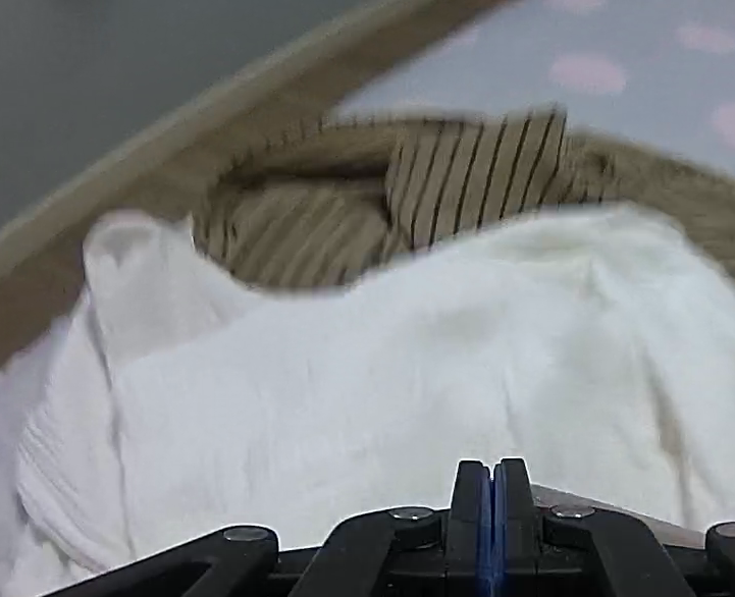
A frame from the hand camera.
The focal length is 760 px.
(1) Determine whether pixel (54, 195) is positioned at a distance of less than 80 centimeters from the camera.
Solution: no
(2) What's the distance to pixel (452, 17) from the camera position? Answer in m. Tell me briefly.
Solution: The distance from the camera to pixel (452, 17) is 1.849 meters.
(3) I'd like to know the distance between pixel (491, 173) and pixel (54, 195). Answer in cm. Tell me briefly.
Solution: The distance separating pixel (491, 173) and pixel (54, 195) is roughly 107.2 centimeters.
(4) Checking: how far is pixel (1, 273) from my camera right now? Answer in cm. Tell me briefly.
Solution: The estimated depth of pixel (1, 273) from the camera is 119.7 centimeters.
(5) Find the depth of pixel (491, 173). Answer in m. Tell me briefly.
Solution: The camera is separated from pixel (491, 173) by 0.379 meters.
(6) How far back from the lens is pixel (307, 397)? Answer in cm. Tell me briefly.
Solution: Pixel (307, 397) sits 27.7 centimeters from the camera.
